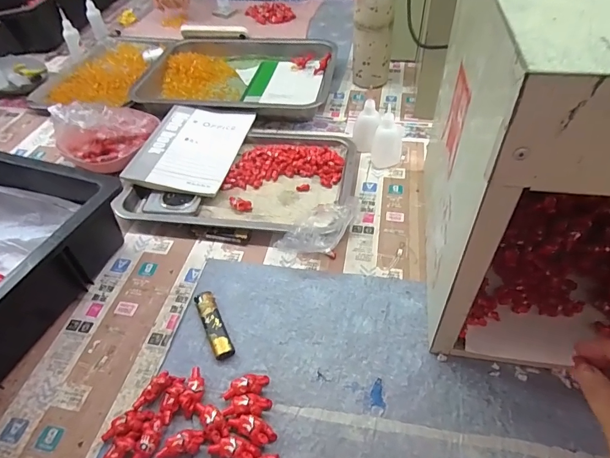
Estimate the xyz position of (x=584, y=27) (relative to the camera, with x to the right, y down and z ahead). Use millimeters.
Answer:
(156, -113, 225)

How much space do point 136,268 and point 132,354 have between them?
0.114 meters

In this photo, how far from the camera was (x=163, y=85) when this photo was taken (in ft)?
2.495

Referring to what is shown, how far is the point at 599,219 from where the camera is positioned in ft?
1.498

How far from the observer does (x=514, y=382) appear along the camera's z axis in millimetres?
369

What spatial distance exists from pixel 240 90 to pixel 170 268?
42.7 centimetres

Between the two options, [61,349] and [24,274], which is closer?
[24,274]

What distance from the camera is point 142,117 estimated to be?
2.007 ft

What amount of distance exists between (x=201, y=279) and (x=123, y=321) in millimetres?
93

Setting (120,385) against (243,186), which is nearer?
(120,385)

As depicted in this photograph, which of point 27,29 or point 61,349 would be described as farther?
point 27,29

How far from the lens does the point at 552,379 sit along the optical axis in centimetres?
36.8

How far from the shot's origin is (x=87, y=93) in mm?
761

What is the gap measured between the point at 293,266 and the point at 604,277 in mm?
327

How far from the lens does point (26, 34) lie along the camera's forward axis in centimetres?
88.8

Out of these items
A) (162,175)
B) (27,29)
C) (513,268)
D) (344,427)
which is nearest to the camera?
(344,427)

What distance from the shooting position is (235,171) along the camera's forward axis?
1.913 feet

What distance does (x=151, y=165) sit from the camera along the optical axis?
57.5cm

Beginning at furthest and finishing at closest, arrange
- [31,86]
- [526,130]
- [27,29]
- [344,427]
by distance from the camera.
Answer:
[27,29]
[31,86]
[344,427]
[526,130]

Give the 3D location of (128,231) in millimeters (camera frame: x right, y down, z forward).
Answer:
(-229, 3, 521)

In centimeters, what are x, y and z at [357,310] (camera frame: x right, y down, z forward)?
(5.6, 8.7, 42.9)

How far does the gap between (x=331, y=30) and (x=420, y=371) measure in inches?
32.16

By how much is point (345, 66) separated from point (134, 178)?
18.74 inches
